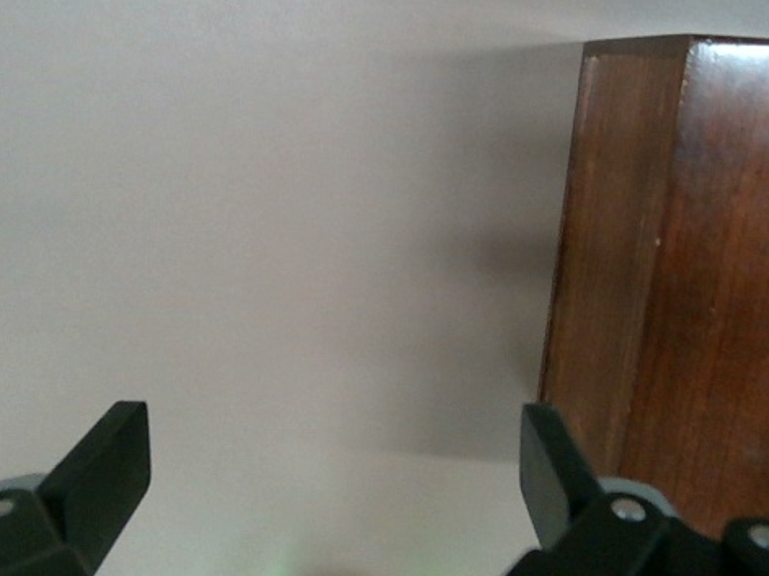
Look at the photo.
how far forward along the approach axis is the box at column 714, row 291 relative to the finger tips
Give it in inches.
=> 7.7
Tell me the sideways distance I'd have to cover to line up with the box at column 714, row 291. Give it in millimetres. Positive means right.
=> 204
